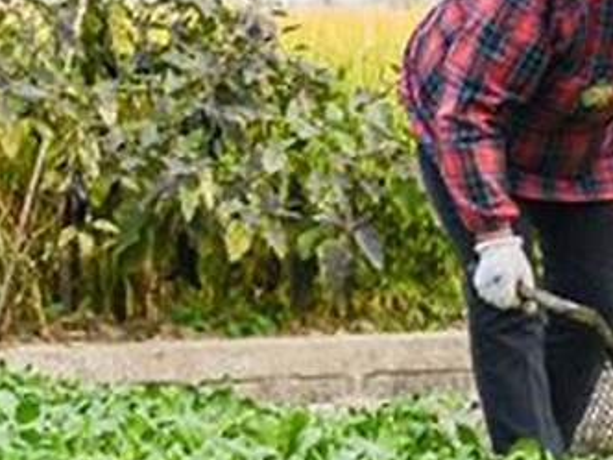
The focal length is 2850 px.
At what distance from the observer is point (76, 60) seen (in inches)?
355

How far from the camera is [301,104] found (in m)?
8.97

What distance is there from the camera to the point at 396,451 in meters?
5.23

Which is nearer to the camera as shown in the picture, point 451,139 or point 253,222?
point 451,139

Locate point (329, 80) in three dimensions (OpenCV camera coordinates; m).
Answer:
(0.07, -0.48, 9.11)

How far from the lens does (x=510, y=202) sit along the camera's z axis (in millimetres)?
5507

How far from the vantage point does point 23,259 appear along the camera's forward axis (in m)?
8.78

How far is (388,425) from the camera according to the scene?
5683 mm

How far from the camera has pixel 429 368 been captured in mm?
8865

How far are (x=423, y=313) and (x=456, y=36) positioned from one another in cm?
385

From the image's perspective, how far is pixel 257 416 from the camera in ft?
19.1

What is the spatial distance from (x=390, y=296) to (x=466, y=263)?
11.3 ft

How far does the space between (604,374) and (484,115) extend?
4.97 feet

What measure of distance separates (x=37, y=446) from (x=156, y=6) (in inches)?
152

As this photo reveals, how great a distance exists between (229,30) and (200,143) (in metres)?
0.56

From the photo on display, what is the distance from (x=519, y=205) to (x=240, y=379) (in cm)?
282

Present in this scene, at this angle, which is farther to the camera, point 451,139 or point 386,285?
point 386,285

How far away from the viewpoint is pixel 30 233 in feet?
29.0

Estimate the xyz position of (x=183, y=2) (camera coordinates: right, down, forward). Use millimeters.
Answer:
(-394, -729, 9169)

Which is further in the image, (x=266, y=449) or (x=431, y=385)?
(x=431, y=385)

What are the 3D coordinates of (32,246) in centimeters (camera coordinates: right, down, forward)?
(-85, 5, 884)
